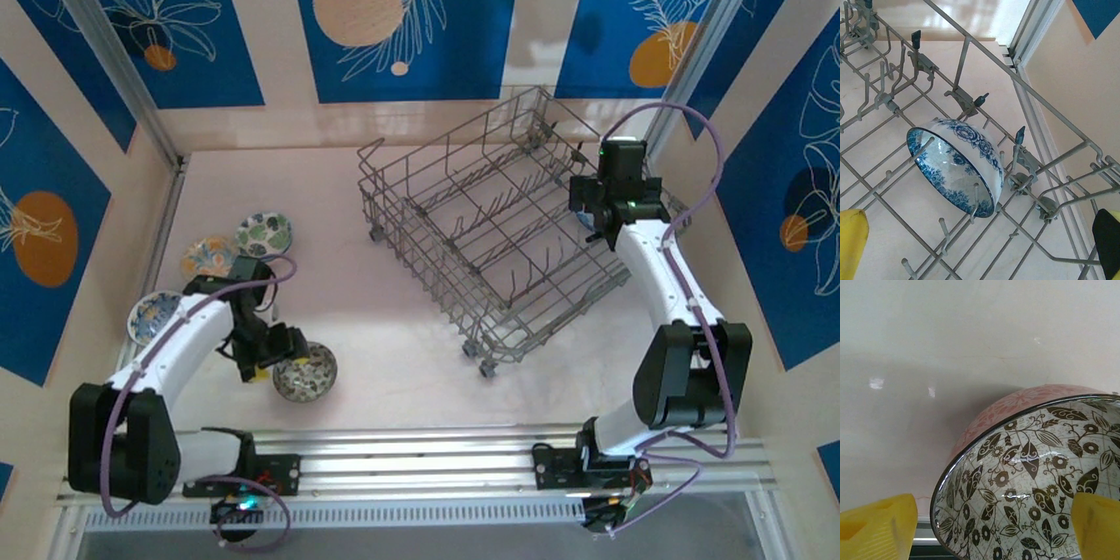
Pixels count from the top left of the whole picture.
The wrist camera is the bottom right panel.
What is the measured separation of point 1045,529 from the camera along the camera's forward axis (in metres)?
0.145

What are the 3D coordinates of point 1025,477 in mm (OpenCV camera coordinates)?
(31, 39, 155)

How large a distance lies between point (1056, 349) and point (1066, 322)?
14 millimetres

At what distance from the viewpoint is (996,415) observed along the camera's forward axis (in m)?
0.090

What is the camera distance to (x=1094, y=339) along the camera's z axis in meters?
0.123

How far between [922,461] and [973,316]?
9.4cm

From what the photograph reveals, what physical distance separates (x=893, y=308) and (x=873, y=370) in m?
0.032

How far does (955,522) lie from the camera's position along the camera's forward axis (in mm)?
120

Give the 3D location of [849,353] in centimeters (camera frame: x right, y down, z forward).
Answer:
(-6.2, -3.1, 11.0)

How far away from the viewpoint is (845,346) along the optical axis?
0.356ft

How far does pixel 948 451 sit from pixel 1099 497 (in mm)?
94

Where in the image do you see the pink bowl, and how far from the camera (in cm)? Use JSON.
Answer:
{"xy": [1054, 472], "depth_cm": 15.5}

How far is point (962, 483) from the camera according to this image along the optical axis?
132mm

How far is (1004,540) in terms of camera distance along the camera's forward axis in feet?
0.451

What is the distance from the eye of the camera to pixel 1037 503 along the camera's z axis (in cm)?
15.3

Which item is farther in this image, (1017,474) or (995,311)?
(1017,474)

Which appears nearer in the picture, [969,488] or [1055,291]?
[1055,291]
